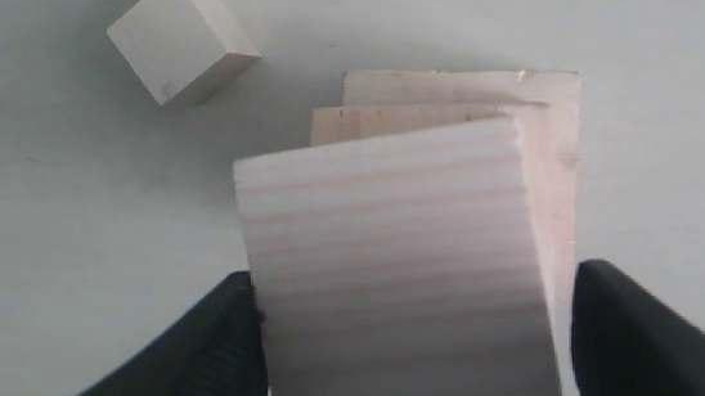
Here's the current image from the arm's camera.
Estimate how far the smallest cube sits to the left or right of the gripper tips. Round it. left: 10cm
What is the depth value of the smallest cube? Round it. 27cm
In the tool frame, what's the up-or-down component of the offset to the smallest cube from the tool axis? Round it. up: 2cm
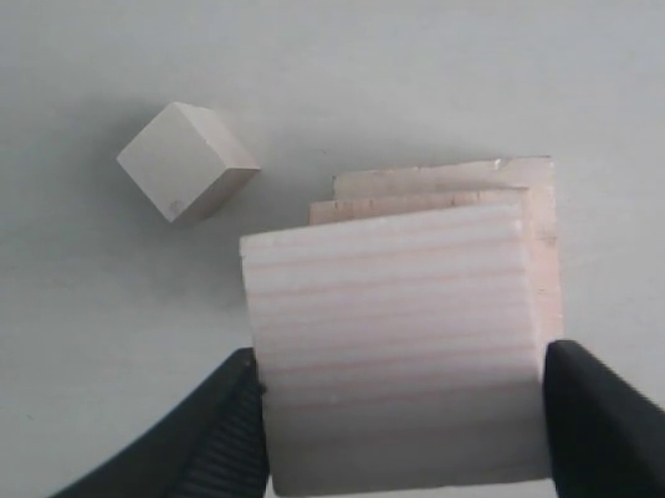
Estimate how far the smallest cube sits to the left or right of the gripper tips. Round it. left: 10cm
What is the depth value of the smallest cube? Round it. 28cm
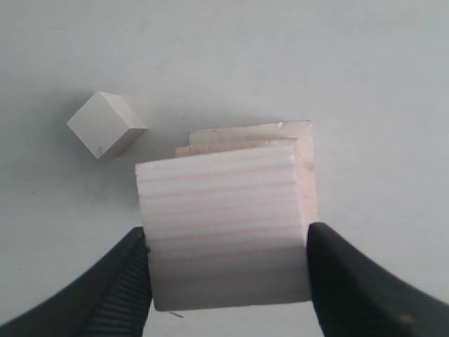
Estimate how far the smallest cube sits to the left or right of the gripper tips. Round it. left: 10cm
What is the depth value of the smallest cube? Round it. 28cm
